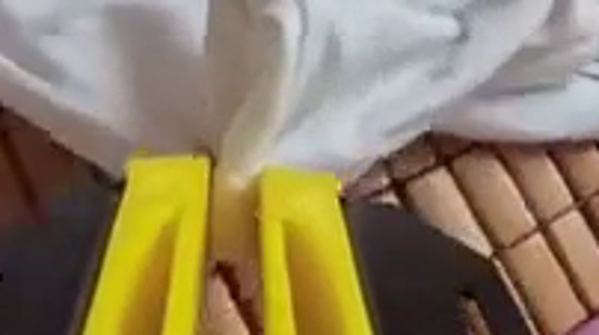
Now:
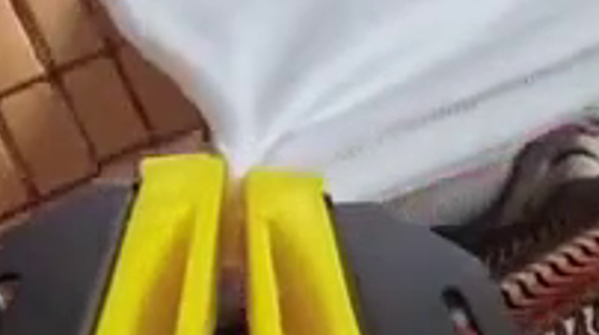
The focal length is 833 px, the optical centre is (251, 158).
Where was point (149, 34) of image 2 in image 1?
out of view
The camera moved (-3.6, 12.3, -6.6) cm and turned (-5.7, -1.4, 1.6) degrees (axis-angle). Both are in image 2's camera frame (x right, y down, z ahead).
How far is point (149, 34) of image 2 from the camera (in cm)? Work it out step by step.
Same point in image 1: out of view, so can't triangulate
Depth by eye ≈ 27.8 cm
